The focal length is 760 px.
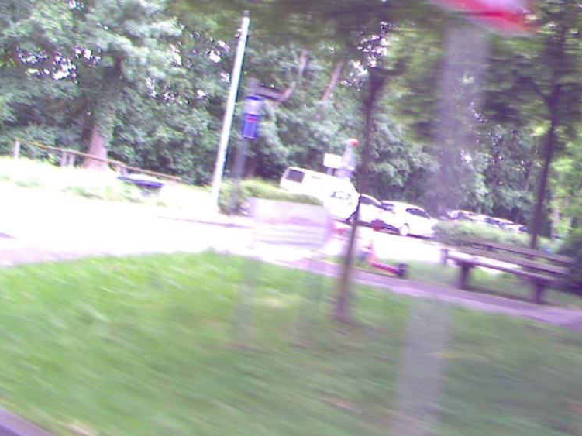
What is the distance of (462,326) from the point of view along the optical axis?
8.57 m

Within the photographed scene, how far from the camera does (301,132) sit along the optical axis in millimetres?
40297

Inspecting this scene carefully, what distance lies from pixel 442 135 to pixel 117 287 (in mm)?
10179

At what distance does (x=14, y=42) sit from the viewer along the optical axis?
3284 centimetres

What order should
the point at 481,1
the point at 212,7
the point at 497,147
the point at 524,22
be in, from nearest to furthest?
the point at 481,1
the point at 524,22
the point at 212,7
the point at 497,147

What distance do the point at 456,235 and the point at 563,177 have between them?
9227 millimetres

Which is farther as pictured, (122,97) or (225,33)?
(122,97)

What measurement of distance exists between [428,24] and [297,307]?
3498 millimetres

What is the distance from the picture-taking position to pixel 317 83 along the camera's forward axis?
46.1 meters

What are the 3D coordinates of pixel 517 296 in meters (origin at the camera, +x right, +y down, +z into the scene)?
(4.06, 1.38, 13.35)

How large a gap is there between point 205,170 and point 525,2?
1437 inches

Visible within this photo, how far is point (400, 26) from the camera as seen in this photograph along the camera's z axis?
9.63m

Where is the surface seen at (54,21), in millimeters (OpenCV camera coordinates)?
(-8188, -6803, 29514)

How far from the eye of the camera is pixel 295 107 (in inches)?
1708

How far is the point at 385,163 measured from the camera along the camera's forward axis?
2057 inches

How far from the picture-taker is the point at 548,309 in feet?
38.8

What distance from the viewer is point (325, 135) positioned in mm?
38253

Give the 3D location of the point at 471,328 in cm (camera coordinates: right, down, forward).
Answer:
(208, 124, 867)

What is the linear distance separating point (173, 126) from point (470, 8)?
111 feet

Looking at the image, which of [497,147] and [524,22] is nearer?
[524,22]

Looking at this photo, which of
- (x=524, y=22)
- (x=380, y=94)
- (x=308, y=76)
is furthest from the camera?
(x=308, y=76)

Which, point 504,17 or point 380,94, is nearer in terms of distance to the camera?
point 504,17

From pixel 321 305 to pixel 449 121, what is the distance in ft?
27.8
